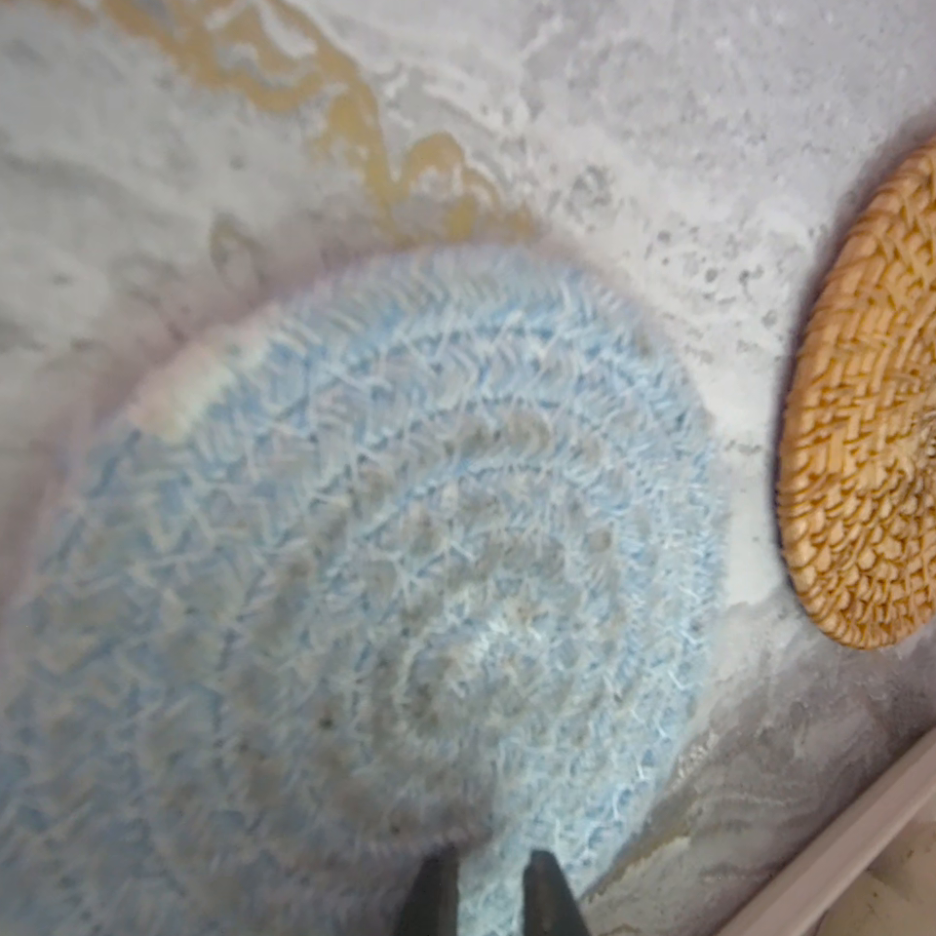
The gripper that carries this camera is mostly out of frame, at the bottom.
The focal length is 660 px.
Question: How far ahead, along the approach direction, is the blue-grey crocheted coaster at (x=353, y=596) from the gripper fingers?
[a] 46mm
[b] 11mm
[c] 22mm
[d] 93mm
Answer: [b] 11mm

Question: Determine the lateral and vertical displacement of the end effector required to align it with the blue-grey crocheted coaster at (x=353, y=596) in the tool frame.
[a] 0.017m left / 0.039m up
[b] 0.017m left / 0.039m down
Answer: [a] 0.017m left / 0.039m up

